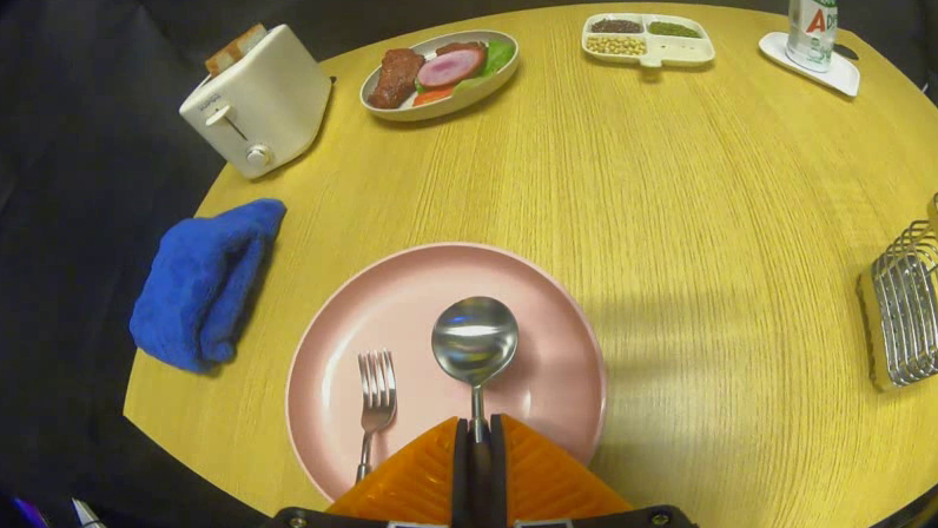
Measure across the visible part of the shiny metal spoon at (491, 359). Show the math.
Actual size ≈ 3.2 cm
Opposite edges: (452, 379), (518, 346)
Size in the image = √((518 − 452)² + (379 − 346)²) = 74 px
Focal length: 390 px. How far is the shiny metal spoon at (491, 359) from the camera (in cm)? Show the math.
Depth = focal length × actual size / size in the image = 390 × 3.2 / 74 = 16.9 cm
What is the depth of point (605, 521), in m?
0.07
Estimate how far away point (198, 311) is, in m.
0.24
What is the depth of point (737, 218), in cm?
21.4
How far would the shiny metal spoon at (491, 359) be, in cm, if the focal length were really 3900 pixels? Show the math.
Depth = focal length × actual size / size in the image = 3900 × 3.2 / 74 = 168.6 cm
